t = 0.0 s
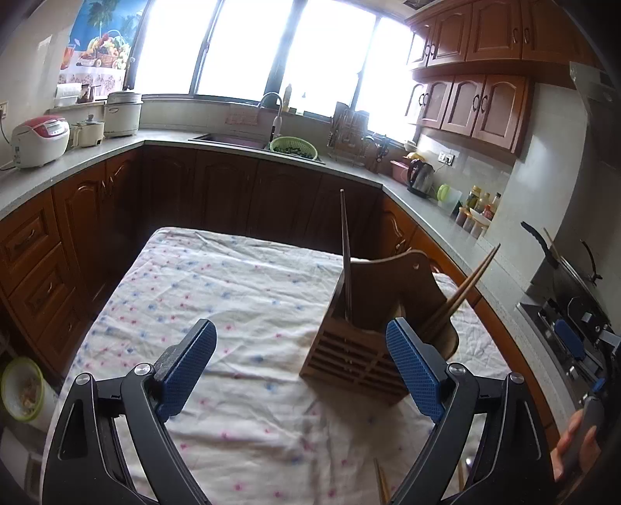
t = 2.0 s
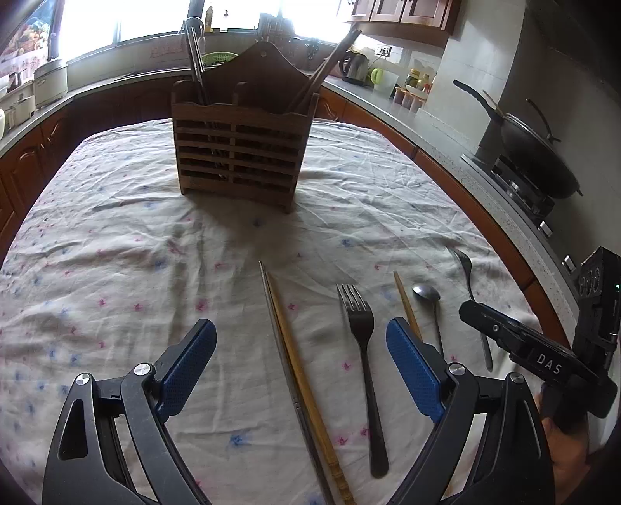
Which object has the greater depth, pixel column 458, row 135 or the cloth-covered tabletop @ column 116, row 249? Pixel column 458, row 135
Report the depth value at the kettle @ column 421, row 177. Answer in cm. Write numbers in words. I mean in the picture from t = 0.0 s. One hundred thirty-three centimetres
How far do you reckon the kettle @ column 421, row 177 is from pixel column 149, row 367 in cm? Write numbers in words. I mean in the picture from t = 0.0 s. One hundred sixty-one centimetres
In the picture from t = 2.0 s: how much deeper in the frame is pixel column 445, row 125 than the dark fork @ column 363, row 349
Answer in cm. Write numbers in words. Fifty-five centimetres
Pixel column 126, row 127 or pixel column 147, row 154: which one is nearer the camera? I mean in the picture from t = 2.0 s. Pixel column 147, row 154
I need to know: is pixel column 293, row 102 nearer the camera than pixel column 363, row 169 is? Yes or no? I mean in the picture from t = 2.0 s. Yes
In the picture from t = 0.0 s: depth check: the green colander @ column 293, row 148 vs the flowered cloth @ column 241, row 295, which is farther The green colander
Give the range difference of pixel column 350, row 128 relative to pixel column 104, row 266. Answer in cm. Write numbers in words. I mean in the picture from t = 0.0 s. Fifty-two centimetres
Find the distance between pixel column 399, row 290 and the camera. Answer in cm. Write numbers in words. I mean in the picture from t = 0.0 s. Twenty-five centimetres
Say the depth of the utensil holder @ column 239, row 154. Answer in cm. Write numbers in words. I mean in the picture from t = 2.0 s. Twenty-three centimetres
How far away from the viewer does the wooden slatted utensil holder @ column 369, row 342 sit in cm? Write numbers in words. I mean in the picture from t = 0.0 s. Twenty-two centimetres
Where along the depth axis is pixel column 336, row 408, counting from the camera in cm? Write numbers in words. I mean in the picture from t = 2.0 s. Fifteen centimetres
